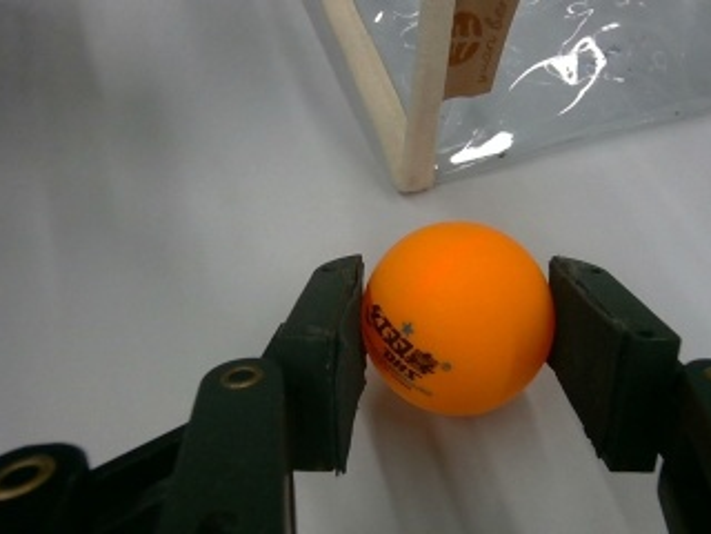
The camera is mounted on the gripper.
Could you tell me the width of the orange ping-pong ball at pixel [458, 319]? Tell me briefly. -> In reality, the orange ping-pong ball at pixel [458, 319] is 3.3 centimeters wide.
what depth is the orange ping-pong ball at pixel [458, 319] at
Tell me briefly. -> The distance from the camera to the orange ping-pong ball at pixel [458, 319] is 7.4 centimeters.
